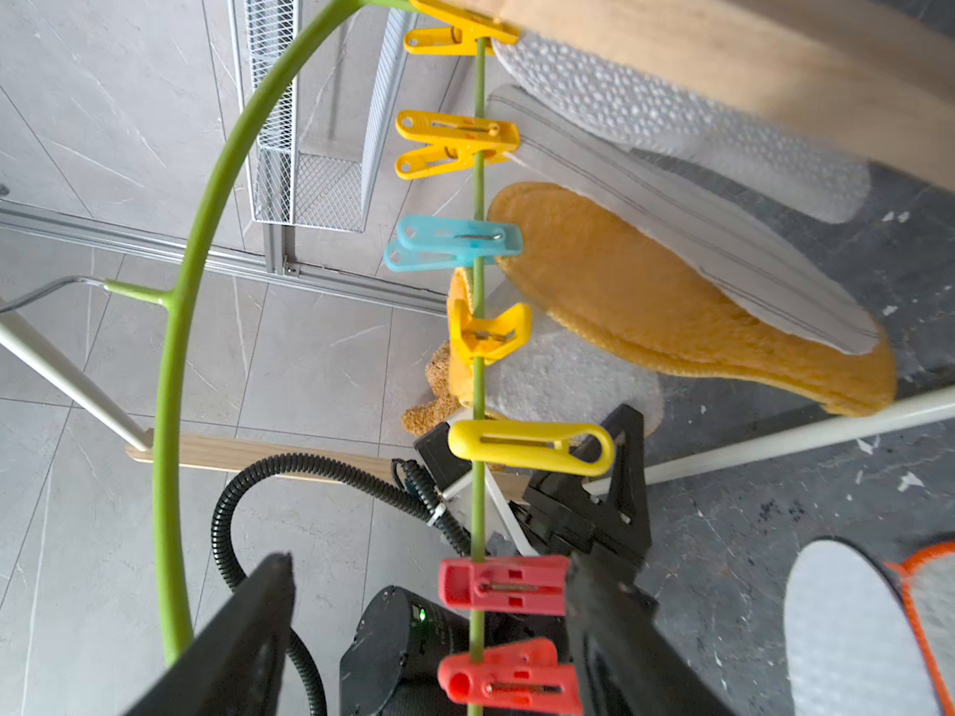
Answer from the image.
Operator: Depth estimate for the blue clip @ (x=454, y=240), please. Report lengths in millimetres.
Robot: 173 millimetres
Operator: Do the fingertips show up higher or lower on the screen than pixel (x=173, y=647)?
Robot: higher
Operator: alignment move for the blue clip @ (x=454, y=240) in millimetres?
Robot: right: 7 millimetres and up: 38 millimetres
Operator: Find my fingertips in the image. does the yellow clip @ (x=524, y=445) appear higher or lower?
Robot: higher
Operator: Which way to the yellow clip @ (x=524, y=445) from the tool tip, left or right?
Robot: right
